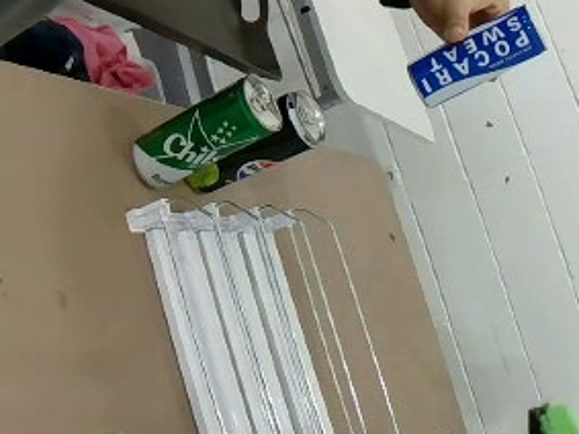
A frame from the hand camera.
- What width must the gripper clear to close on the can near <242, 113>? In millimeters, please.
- Approximately 49 millimeters
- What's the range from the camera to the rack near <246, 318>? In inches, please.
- Approximately 27.3 inches
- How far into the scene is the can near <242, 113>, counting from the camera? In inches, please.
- Approximately 22.9 inches
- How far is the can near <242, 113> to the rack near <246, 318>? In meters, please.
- Approximately 0.212 meters
